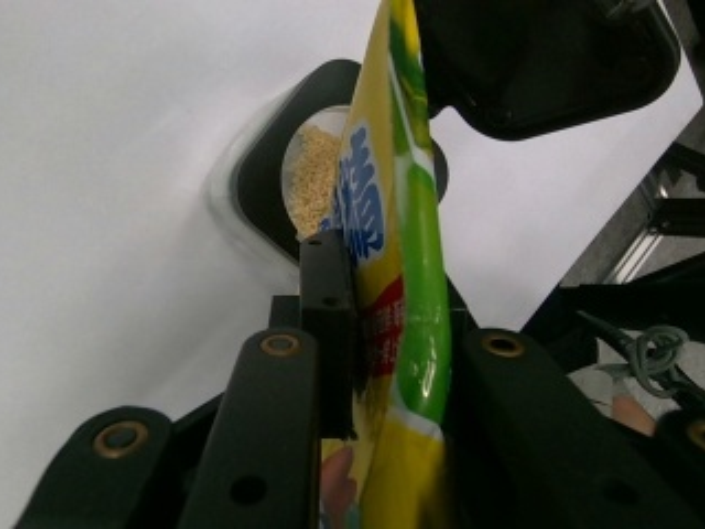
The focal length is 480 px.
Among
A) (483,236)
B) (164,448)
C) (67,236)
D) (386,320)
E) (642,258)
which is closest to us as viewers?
(164,448)

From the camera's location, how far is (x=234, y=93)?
23.8cm

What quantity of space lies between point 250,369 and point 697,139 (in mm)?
1640

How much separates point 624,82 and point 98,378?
245mm

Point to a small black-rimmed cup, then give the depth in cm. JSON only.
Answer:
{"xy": [313, 184], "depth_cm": 17.9}

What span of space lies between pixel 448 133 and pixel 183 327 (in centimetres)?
19.2

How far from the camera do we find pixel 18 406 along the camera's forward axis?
21.1 centimetres

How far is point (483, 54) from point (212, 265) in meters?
0.16

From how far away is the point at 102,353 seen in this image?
22.5cm

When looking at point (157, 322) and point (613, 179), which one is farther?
point (613, 179)

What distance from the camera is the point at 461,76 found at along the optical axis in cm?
17.6

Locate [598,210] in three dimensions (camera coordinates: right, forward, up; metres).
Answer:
(0.178, 0.363, 0.039)

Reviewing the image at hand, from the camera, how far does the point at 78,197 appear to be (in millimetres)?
212

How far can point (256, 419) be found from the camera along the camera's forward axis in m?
0.06

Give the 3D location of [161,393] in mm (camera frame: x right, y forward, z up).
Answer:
(-99, 241, -67)

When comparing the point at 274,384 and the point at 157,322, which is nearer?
the point at 274,384

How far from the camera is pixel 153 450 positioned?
0.184 ft

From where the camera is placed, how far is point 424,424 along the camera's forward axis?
2.72 inches
